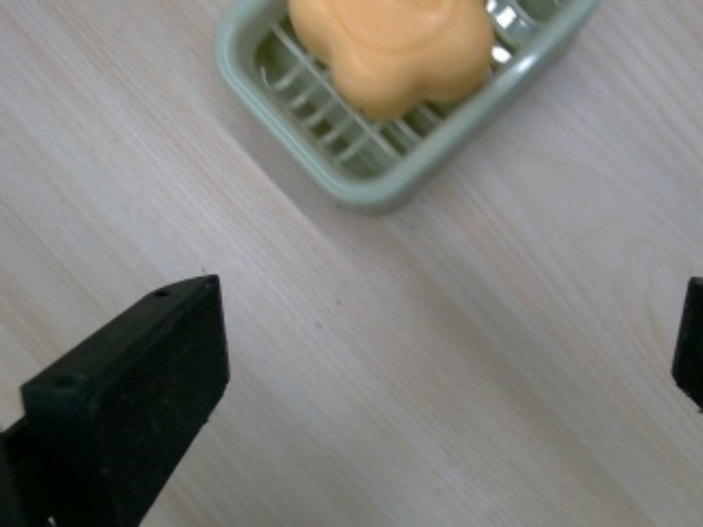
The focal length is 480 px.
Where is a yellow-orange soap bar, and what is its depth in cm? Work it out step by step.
Pixel: (403, 49)
Edge pixels: (321, 60), (488, 60)
Size in pixels = 488 - 321 = 167 px
True size ≈ 5.1 cm
Depth = focal length × true size / size in pixels = 480 × 5.1 / 167 = 14.7 cm
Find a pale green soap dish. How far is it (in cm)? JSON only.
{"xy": [372, 159], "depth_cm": 17.7}
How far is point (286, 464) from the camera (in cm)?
20.1
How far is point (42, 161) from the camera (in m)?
0.193
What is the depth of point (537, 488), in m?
0.200
